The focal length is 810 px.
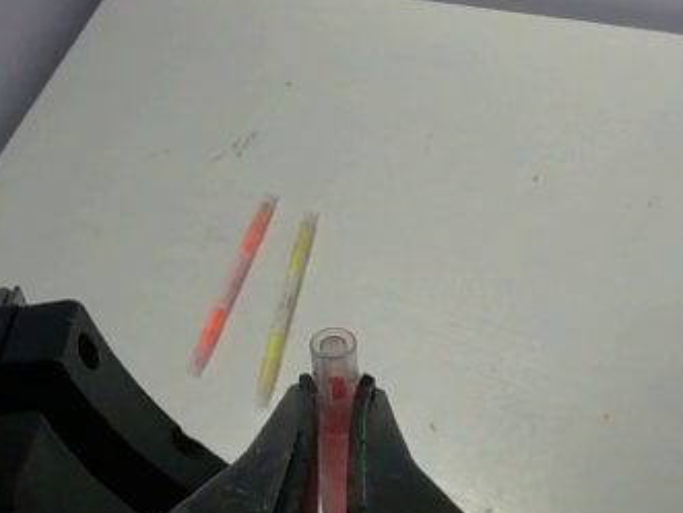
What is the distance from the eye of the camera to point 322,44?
713 mm

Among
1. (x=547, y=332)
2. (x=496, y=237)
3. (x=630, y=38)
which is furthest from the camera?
(x=630, y=38)

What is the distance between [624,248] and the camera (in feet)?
1.750

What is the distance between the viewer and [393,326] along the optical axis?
1.838 ft

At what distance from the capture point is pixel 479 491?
48.7cm

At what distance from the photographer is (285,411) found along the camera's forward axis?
129 mm

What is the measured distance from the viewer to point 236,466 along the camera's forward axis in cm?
10.2

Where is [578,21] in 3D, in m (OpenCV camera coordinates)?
(0.185, -0.183, 0.637)

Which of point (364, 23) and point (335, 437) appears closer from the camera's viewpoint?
point (335, 437)

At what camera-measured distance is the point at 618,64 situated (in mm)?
604

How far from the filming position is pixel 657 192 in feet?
1.787

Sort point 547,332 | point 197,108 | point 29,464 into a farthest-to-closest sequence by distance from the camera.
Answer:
point 197,108 → point 547,332 → point 29,464

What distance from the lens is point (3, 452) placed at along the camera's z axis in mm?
133

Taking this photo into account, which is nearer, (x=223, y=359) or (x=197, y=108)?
(x=223, y=359)

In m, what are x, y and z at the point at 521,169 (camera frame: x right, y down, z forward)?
(0.130, -0.062, 0.589)

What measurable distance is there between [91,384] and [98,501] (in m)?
0.024

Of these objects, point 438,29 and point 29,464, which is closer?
point 29,464

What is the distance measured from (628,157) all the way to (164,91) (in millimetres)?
412

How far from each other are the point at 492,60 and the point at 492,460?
31.9 cm

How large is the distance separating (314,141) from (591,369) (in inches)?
11.45

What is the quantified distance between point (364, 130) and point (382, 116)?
0.019m

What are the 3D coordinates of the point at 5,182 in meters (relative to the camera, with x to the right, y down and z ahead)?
(-0.309, -0.068, 0.759)

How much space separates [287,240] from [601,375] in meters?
0.254
